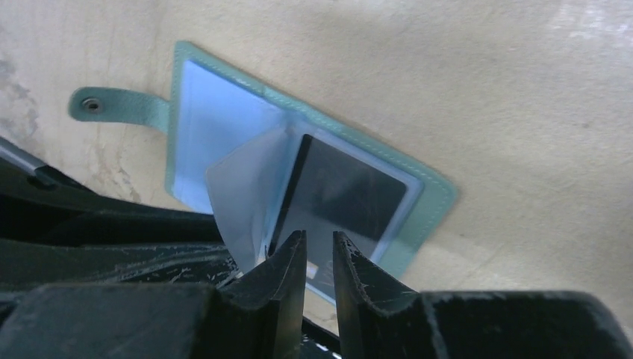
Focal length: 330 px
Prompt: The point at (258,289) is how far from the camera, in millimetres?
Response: ~78 millimetres.

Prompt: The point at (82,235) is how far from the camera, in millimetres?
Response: ~119 millimetres.

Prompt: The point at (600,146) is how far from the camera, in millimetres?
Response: ~112 millimetres.

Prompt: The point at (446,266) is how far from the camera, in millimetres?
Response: ~157 millimetres.

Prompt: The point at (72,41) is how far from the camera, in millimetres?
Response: ~209 millimetres.

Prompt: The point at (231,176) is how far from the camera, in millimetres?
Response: ~135 millimetres.

